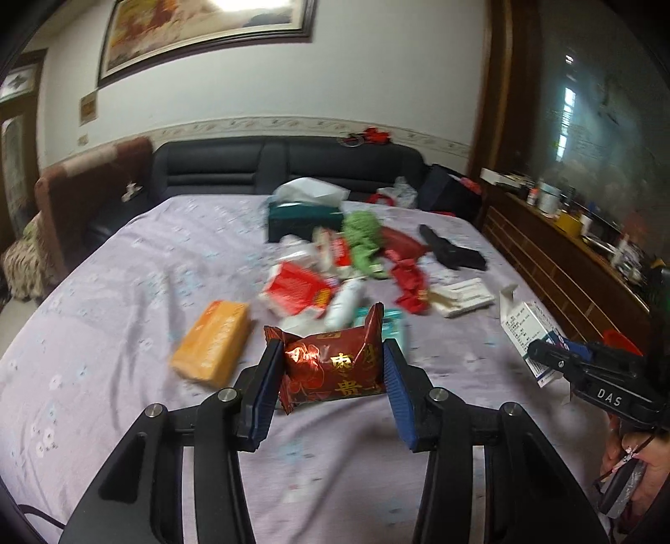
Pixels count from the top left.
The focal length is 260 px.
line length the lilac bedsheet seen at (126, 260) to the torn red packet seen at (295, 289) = 13.0 inches
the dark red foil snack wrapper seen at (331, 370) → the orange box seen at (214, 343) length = 6.3 inches
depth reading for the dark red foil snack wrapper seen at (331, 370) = 4.5 inches
